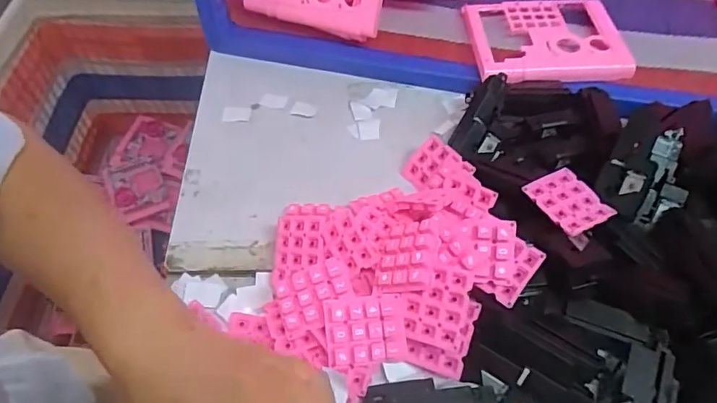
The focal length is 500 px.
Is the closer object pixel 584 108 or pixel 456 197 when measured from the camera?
pixel 456 197

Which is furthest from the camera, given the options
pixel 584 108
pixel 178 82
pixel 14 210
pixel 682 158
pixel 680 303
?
pixel 178 82

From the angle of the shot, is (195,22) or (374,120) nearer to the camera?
(374,120)

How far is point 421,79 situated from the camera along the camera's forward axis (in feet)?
1.878

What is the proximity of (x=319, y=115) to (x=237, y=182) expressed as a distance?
120mm

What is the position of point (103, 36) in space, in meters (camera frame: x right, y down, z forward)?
(-0.595, -0.385, 1.164)

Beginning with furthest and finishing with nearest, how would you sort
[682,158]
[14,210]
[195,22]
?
1. [195,22]
2. [682,158]
3. [14,210]

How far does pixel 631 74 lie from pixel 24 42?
4.015 ft

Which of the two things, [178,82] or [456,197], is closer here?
[456,197]

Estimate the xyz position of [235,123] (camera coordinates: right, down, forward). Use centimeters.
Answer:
(-13.3, -8.4, 53.7)

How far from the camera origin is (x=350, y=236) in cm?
40.8

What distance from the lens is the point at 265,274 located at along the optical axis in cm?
44.0

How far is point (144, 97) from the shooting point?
4.352 feet

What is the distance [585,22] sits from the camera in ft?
1.938

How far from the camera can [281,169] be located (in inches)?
19.89

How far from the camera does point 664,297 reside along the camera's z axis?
37.7 cm

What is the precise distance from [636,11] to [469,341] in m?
0.492

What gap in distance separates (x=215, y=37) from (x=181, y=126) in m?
0.811

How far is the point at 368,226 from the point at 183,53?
0.938 metres

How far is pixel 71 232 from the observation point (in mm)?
329

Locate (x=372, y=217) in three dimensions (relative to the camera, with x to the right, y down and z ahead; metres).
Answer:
(0.012, 0.013, 0.429)

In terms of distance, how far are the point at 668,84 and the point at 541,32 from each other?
0.145 metres

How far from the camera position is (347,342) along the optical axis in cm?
37.0
